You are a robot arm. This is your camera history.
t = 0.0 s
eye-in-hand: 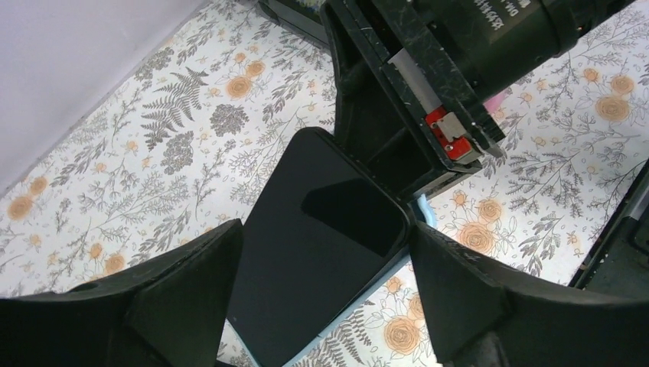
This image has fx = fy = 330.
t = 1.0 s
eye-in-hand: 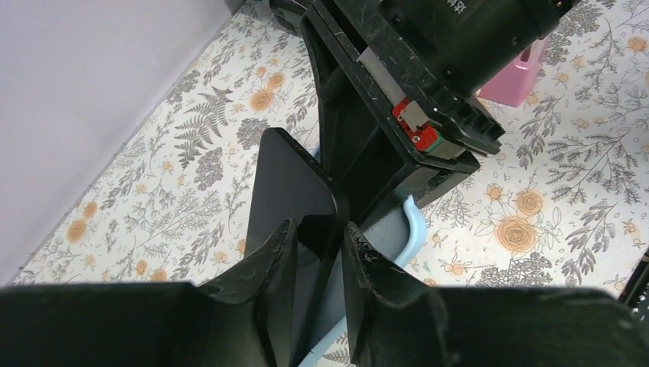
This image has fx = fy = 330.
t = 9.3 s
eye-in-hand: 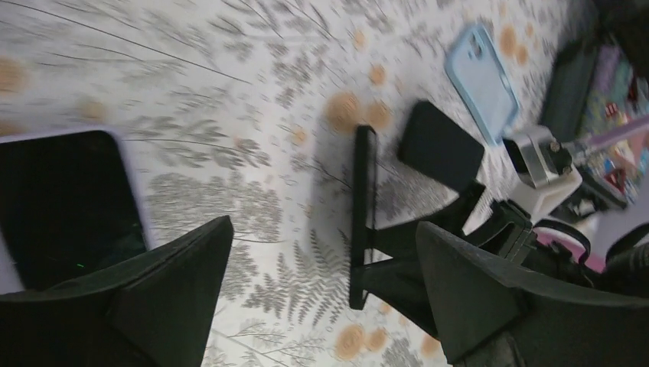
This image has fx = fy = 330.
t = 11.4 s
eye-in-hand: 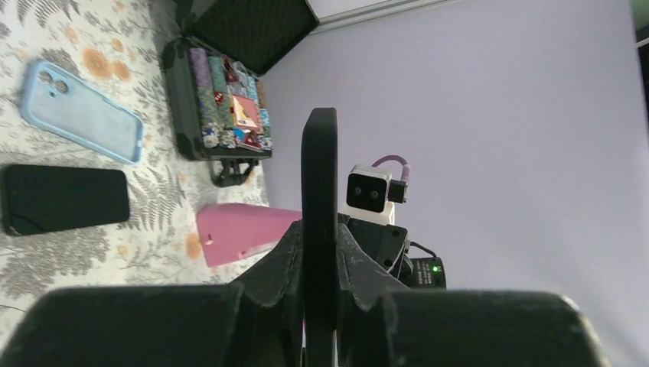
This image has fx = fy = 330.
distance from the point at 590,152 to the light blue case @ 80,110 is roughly 1006 mm
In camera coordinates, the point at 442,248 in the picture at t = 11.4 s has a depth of 877 mm.
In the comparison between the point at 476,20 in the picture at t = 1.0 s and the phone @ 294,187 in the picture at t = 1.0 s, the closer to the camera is the point at 476,20 in the picture at t = 1.0 s.
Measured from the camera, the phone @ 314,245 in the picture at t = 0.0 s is 156 mm away.
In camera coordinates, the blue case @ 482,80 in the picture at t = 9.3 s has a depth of 409 mm.
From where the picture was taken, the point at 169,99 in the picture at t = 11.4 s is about 572 mm away.
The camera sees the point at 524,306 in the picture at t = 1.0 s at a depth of 33 mm.
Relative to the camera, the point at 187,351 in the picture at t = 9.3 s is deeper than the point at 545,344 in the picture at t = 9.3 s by 43 mm.
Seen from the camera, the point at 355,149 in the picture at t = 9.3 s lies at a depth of 300 mm.
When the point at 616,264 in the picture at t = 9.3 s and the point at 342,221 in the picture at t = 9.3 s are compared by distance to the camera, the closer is the point at 616,264 in the picture at t = 9.3 s.
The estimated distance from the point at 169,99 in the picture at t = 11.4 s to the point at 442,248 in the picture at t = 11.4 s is 730 mm.
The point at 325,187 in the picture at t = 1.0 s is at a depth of 138 mm.
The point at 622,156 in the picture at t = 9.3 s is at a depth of 523 mm.
